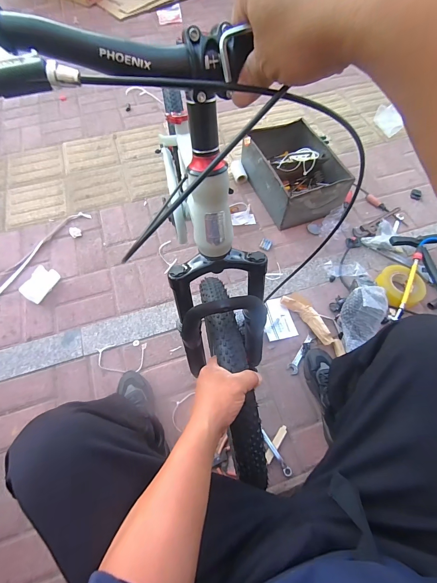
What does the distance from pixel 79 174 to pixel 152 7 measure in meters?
1.60

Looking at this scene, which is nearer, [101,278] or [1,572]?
[1,572]

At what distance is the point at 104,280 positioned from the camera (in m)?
1.02

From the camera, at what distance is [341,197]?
1.08 meters

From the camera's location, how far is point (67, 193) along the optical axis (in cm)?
121.7

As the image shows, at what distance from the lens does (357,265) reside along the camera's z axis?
40.81 inches

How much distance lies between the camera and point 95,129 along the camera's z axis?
1411mm

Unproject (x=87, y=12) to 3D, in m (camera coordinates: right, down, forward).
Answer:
(-0.916, -1.956, 2.034)

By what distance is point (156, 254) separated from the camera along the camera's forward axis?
1.09m

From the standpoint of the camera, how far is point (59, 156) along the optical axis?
4.341 ft

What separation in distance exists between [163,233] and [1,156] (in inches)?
35.41

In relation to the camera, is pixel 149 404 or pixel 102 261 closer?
pixel 149 404

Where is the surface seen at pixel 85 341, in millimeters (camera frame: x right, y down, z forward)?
(-423, 158, 922)

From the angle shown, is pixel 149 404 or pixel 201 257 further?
pixel 149 404

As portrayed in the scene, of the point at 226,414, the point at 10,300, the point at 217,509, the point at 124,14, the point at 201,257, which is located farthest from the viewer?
the point at 124,14

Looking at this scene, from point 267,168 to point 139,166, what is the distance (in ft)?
1.88

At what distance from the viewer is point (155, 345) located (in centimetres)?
92.3

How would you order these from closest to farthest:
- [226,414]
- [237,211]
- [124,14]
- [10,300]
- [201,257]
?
[226,414], [201,257], [10,300], [237,211], [124,14]

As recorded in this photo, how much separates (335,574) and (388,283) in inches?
34.30

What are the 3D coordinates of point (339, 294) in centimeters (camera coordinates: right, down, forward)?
(40.8, 0.9, 97.5)

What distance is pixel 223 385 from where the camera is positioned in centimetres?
40.4

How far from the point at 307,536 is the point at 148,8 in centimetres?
280.2

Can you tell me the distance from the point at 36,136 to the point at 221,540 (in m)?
1.72
